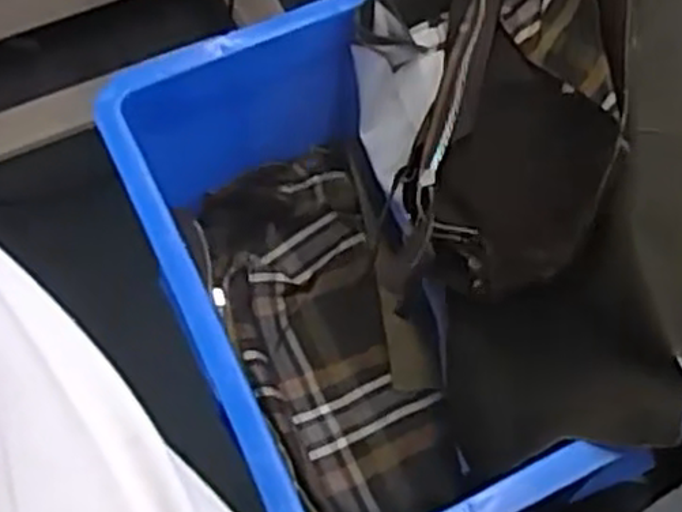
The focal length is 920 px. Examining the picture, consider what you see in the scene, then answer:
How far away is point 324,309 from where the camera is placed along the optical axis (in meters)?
0.699

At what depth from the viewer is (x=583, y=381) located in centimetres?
53.3

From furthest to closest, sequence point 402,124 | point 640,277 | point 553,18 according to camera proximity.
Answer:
point 402,124 → point 553,18 → point 640,277

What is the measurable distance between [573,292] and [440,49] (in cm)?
21.6

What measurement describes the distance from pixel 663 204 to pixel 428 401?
22.5 centimetres

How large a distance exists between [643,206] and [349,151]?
0.858 ft

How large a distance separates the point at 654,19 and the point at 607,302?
17.1 cm

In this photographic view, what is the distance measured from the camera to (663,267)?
1.718ft

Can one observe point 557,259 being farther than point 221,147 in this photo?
No

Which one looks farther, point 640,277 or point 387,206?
point 387,206

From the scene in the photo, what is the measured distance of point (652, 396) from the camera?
48.9cm

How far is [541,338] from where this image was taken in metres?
0.563

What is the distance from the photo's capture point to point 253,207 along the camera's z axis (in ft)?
2.340

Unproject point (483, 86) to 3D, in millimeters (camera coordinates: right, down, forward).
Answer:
(97, -115, 621)

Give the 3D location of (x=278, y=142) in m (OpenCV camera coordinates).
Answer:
(-0.049, -0.089, 0.721)

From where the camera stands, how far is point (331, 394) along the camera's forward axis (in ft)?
2.164

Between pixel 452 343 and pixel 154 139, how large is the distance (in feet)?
0.820

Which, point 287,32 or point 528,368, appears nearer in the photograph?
point 528,368

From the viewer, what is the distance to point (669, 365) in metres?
0.488

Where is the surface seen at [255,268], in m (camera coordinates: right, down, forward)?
(-0.064, 0.009, 0.688)

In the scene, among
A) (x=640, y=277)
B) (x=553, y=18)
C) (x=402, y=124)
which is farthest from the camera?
(x=402, y=124)

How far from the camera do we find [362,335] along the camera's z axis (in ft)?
2.275

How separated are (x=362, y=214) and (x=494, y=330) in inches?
6.42
